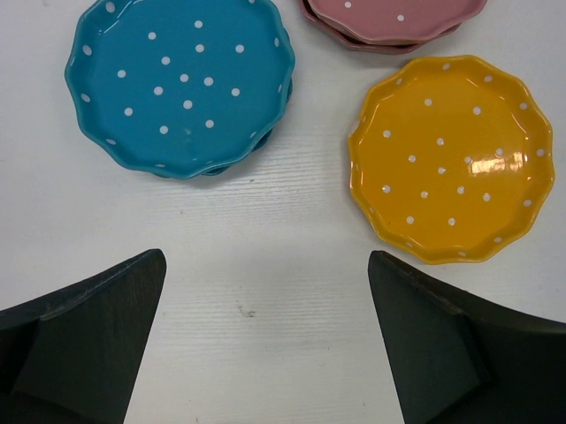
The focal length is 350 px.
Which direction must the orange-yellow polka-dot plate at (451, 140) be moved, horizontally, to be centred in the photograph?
Left
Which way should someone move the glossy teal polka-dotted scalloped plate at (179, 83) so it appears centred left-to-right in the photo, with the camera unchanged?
Right
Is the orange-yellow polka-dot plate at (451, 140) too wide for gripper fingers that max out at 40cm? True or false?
False
